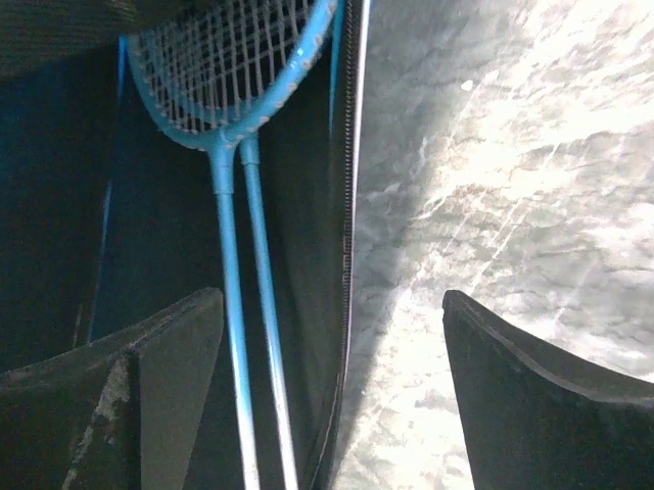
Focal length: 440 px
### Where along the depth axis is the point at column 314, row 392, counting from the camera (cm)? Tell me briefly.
I'd say 24.3 centimetres.

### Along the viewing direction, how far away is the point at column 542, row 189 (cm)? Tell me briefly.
Around 17.5 centimetres.

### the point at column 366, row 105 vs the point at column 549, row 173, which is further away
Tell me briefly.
My answer is the point at column 366, row 105.

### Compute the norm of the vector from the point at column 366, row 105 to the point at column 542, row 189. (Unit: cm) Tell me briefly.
roughly 9.1 centimetres

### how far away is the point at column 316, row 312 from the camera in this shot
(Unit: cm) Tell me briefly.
It's about 23.4 centimetres away.

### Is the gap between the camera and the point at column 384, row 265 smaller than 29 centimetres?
yes

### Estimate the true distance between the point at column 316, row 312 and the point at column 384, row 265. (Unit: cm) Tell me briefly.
Approximately 4.5 centimetres.

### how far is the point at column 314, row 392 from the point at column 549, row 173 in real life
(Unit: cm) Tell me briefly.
I'd say 16.2 centimetres.

